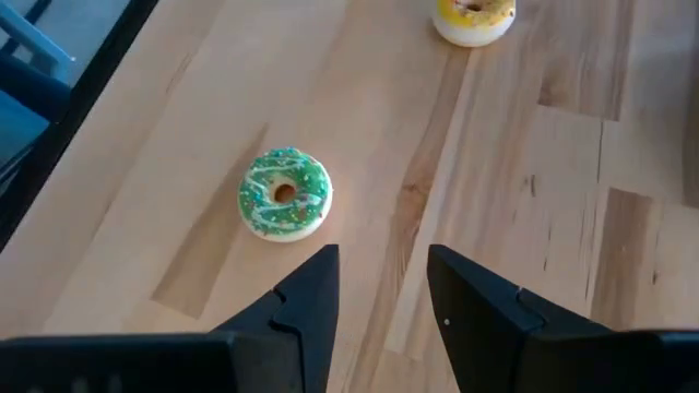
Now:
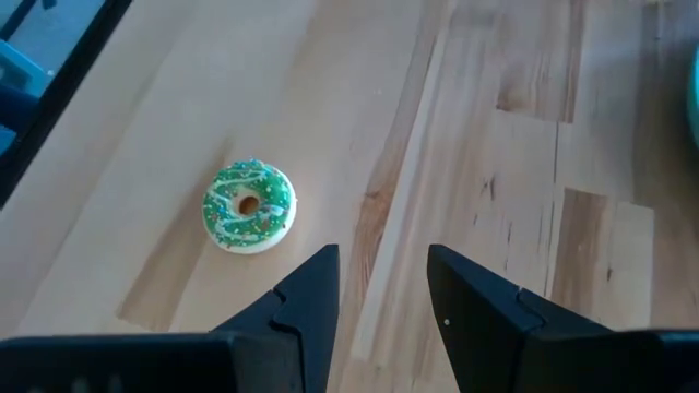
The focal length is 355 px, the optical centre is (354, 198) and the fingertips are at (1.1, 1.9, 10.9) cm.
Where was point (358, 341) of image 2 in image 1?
[393, 333]
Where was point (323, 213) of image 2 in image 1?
[359, 204]
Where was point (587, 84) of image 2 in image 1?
[635, 79]
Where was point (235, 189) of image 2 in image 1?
[271, 176]
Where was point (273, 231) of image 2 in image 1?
[310, 221]
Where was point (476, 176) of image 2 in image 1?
[516, 172]
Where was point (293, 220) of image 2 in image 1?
[329, 210]
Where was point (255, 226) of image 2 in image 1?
[291, 214]
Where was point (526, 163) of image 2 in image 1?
[569, 160]
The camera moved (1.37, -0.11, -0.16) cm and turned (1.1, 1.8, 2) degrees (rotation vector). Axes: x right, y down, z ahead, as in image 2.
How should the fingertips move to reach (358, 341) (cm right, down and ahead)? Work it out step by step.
Same point in image 1: (393, 333)
Lens distortion: small
Without the rotation = (393, 333) rotated by (-1.1, -1.8, -2) degrees = (387, 339)
Parallax in x = 387 - 358 = 29 px
Pixels from centre = 387 - 354 = 33 px
Depth = (focal length * move right - pixels from centre * move ahead) / parallax = (355 * 1.37 - 33 * (-0.16)) / 29 = (486.35 - (-5.28)) / 29 = 491.63 / 29 = 17.0 cm
Right of the camera = (x - centre x) * depth / focal length = (358 - 354) * 17.0 / 355 = 0.2 cm
Down from the camera = (y - centre y) * depth / focal length = (341 - 198) * 17.0 / 355 = 6.8 cm
Offset = (right, down, depth) - fingertips = (0.2, 6.8, 17.0) - (1.1, 1.9, 10.9) = (-0.9, 4.9, 6.1) cm
Between the fingers? no
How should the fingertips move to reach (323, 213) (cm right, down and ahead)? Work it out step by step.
Same point in image 1: (359, 204)
Lens distortion: small
Without the rotation = (359, 204) rotated by (-1.1, -1.8, -2) degrees = (348, 211)
Parallax in x = 348 - 323 = 25 px
Pixels from centre = 348 - 354 = -6 px
Depth = (focal length * move right - pixels from centre * move ahead) / parallax = (355 * 1.37 - (-6) * (-0.16)) / 25 = (486.35 - 0.96) / 25 = 485.39 / 25 = 19.4 cm
Right of the camera = (x - centre x) * depth / focal length = (323 - 354) * 19.4 / 355 = -1.7 cm
Down from the camera = (y - centre y) * depth / focal length = (213 - 198) * 19.4 / 355 = 0.8 cm
Offset = (right, down, depth) - fingertips = (-1.7, 0.8, 19.4) - (1.1, 1.9, 10.9) = (-2.8, -1.1, 8.5) cm
Between the fingers? no
